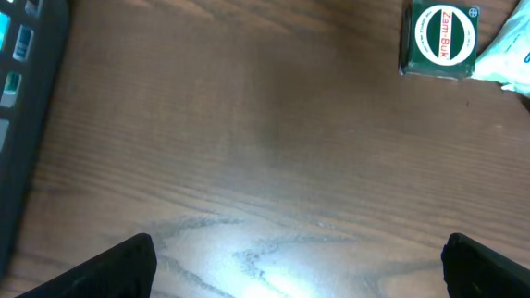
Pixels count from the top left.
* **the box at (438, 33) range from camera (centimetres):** 26.2
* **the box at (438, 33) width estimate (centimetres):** 6.4
